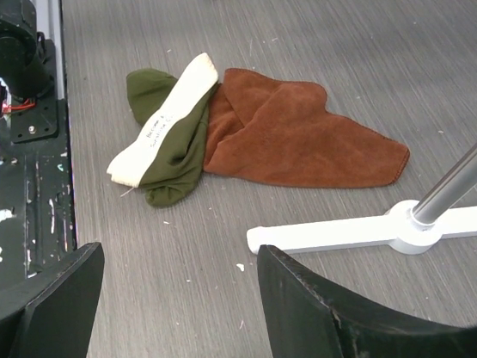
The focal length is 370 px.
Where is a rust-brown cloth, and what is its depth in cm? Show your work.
Position in the image: (282, 143)
Edges: (210, 118), (408, 156)
Size in the image = sqrt((408 - 210)**2 + (156 - 118)**2) = 202 px
True size ~ 25.5 cm
Depth = focal length * true size / size in the image = 370 * 25.5 / 202 = 46.7 cm
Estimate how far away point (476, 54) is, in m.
0.529
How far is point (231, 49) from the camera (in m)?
0.580
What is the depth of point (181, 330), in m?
0.411
